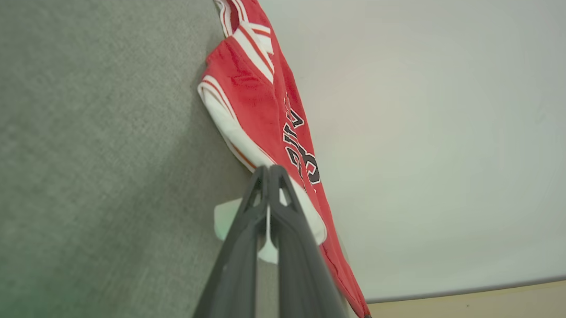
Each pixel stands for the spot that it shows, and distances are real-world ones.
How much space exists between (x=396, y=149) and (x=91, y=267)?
66.1 centimetres

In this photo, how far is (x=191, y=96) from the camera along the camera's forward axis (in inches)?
5.82

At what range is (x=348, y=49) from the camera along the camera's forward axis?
47.8 centimetres

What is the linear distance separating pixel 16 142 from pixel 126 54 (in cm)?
5.8

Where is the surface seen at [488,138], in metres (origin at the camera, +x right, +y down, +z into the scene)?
(0.471, -0.047, 0.599)

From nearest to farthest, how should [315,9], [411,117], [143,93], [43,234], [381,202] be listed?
[43,234] < [143,93] < [315,9] < [411,117] < [381,202]

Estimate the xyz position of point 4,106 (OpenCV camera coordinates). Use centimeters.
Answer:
(-7.6, -1.5, 6.1)

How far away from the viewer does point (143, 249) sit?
0.303 feet

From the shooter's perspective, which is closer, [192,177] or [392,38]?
[192,177]

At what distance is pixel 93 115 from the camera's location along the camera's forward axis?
0.084m

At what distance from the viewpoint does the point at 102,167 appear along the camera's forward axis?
0.273 feet

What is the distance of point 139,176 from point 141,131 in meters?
0.020

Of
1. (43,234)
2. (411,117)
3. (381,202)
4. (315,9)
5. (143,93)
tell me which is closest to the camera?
(43,234)

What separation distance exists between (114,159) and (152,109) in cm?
3.2

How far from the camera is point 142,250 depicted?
0.092 meters

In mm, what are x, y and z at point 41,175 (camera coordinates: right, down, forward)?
(-70, 5, 66)

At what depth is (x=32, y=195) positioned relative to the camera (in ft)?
0.207

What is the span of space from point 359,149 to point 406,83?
18.5 centimetres

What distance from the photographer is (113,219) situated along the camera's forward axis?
8.4cm

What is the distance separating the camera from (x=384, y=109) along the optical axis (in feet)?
1.856

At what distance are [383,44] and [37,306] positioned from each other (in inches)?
21.33

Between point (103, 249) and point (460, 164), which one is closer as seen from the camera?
point (103, 249)

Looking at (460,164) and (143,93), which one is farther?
(460,164)
